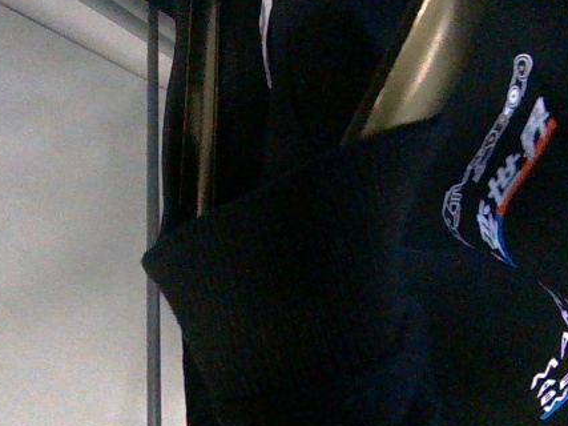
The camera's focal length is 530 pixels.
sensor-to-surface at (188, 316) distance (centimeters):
6
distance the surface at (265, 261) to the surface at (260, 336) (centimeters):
1
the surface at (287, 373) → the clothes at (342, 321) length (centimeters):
1
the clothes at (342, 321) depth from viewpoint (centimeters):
6
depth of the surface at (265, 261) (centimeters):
6
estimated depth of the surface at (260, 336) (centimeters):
6
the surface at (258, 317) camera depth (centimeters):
6
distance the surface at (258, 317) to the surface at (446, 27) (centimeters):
4
